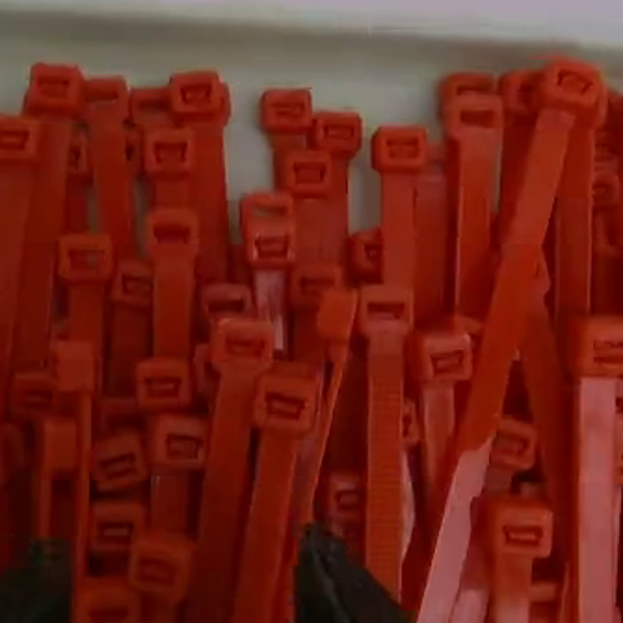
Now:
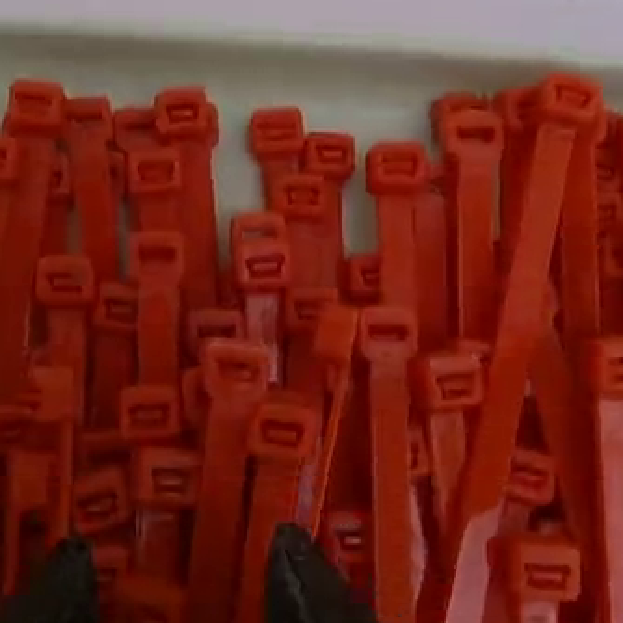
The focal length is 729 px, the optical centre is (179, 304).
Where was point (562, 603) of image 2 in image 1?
[536, 559]
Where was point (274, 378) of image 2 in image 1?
[280, 347]
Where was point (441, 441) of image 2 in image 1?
[432, 412]
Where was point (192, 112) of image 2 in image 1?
[205, 94]
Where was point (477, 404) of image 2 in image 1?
[467, 379]
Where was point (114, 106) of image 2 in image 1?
[130, 86]
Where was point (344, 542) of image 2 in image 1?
[340, 501]
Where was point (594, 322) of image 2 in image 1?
[584, 299]
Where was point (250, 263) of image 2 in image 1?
[258, 243]
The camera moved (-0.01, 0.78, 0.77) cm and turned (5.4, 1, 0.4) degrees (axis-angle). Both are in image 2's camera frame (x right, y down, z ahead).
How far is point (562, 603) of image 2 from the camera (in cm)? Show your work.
In image 1: (536, 559)
Lens distortion: small
Without the rotation = (536, 559) rotated by (-5.4, -1, -0.4) degrees = (536, 634)
Disparity in y = 634 - 603 = 31 px
Pixels from centre = 634 - 304 = 330 px
Depth = (focal length · move down - pixels from centre · move ahead) / disparity = (729 · 0.78 - 330 · 0.77) / 31 = (568.62 - 254.1) / 31 = 314.52 / 31 = 10.1 cm
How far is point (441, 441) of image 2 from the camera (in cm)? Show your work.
In image 1: (432, 412)
Lens distortion: small
Without the rotation = (432, 412) rotated by (-5.4, -1, -0.4) degrees = (423, 481)
Disparity in y = 481 - 441 = 40 px
Pixels from centre = 481 - 304 = 177 px
Depth = (focal length · move down - pixels from centre · move ahead) / disparity = (729 · 0.78 - 177 · 0.77) / 40 = (568.62 - 136.29) / 40 = 432.33 / 40 = 10.8 cm
